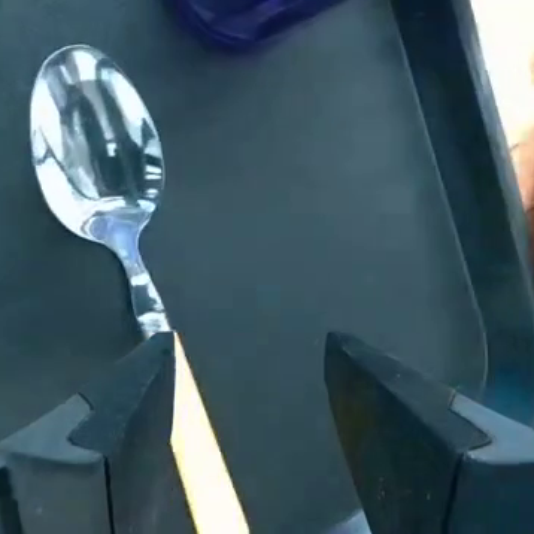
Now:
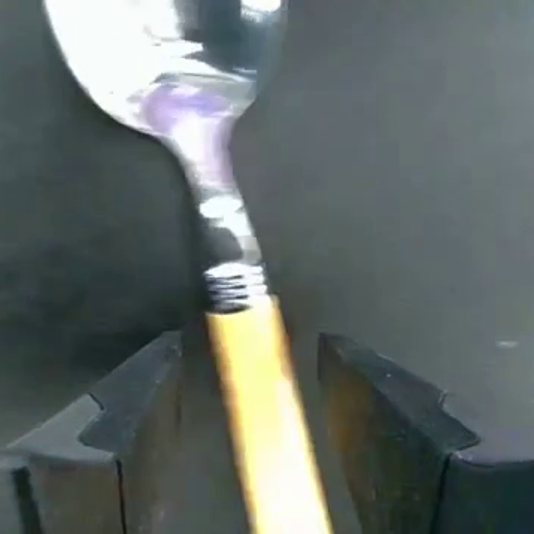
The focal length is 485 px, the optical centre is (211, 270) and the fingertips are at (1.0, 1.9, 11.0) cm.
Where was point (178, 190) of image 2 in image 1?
[117, 274]
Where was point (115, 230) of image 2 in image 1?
[74, 301]
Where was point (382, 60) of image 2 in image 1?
[234, 191]
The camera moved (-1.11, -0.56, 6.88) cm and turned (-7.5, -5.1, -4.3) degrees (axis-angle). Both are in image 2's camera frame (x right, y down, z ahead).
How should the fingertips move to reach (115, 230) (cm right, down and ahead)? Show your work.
Match in image 1: (74, 301)
Lens distortion: small
With the camera's turn undone = (74, 301) rotated by (7.5, 5.1, 4.3) degrees = (120, 229)
Shift in x = 120 - 115 = 5 px, too small to triangulate
Depth by eye ≈ 10.1 cm
Right of the camera = (x - centre x) * depth / focal length = (115 - 211) * 10.1 / 485 = -2.0 cm
Down from the camera = (y - centre y) * depth / focal length = (230 - 270) * 10.1 / 485 = -0.8 cm
From the fingertips = (right, down, depth) - fingertips = (-2.0, -0.8, 10.1) - (1.0, 1.9, 11.0) = (-3.0, -2.7, -0.9) cm
If I closed now, would that point be between the fingertips? no
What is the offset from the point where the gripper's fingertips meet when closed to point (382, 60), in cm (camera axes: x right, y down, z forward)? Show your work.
Match in image 1: (234, 191)
Lens distortion: small
With the camera's turn undone = (234, 191) rotated by (7.5, 5.1, 4.3) degrees = (288, 127)
Shift in x = 288 - 382 = -94 px
Pixels from centre = 288 - 211 = 77 px
Depth = (focal length * move right - pixels from centre * move ahead) / shift = (485 * (-1.11) - 77 * 6.88) / (-94) = (-538.35 - 529.76) / (-94) = -1068.11 / (-94) = 11.4 cm
Right of the camera = (x - centre x) * depth / focal length = (382 - 211) * 11.4 / 485 = 4.0 cm
Down from the camera = (y - centre y) * depth / focal length = (60 - 270) * 11.4 / 485 = -4.9 cm
From the fingertips = (right, down, depth) - fingertips = (4.0, -4.9, 11.4) - (1.0, 1.9, 11.0) = (3.0, -6.8, 0.4) cm
If I closed now, would that point be between the fingertips? no
